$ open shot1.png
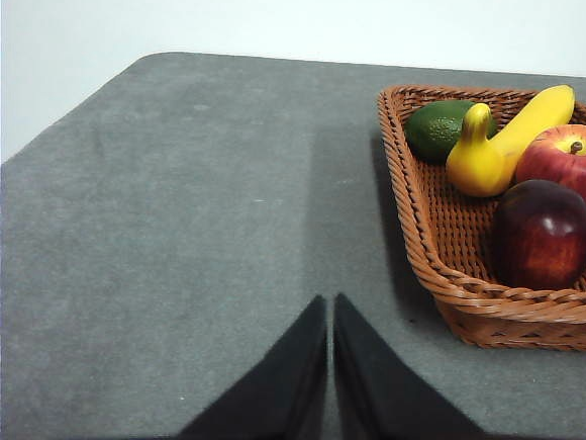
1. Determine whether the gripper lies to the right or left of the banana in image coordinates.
left
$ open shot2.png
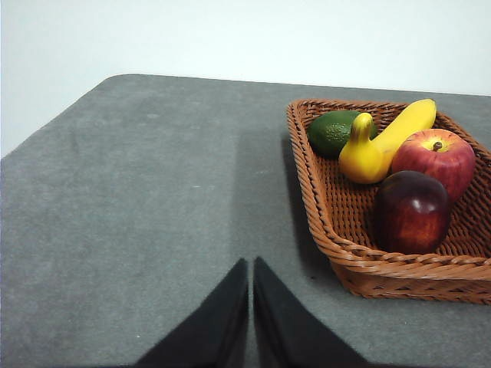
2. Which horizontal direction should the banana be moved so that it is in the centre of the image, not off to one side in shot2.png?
left
